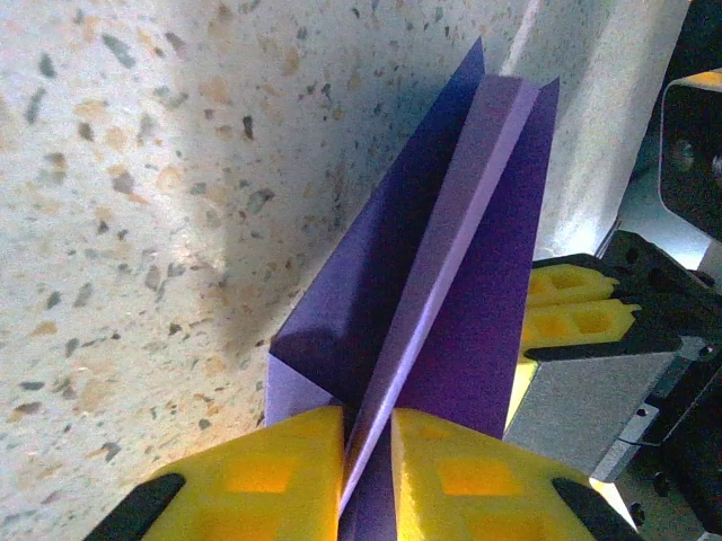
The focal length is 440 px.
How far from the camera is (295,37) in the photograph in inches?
2.63

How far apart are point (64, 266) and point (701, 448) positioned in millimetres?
160

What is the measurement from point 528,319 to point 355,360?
0.215ft

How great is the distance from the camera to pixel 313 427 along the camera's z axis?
0.079 metres

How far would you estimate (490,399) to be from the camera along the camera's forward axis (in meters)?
0.086

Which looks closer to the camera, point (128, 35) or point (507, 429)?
point (128, 35)

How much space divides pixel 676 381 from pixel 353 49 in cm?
13.2

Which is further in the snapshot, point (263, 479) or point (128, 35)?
point (263, 479)

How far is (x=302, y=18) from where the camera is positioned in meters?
0.067

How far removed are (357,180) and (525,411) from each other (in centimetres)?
8.0

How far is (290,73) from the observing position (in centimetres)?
6.8

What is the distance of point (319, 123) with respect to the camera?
0.254 ft

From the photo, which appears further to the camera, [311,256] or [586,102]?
[586,102]

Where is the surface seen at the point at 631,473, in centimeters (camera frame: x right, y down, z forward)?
(8.9, 6.8, 14.4)

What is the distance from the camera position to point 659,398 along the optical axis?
0.134 metres

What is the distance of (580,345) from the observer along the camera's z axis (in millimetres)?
118

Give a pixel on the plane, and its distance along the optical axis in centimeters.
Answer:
(451,259), 6.9 centimeters

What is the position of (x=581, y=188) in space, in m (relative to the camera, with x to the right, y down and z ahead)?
(0.153, -0.056, 0.303)
